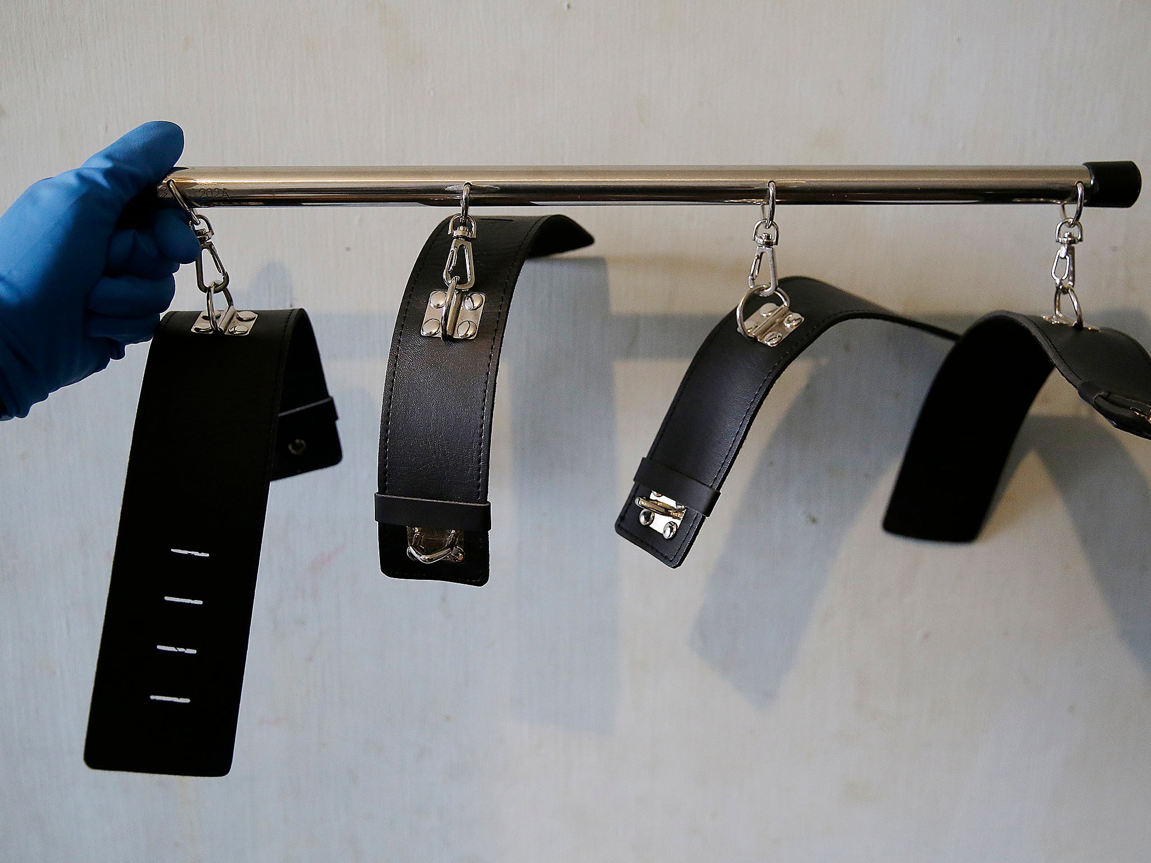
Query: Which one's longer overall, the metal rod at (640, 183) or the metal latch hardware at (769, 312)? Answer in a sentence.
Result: I'd go with the metal rod.
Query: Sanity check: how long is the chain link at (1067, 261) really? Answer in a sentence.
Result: It's 7.5 cm long.
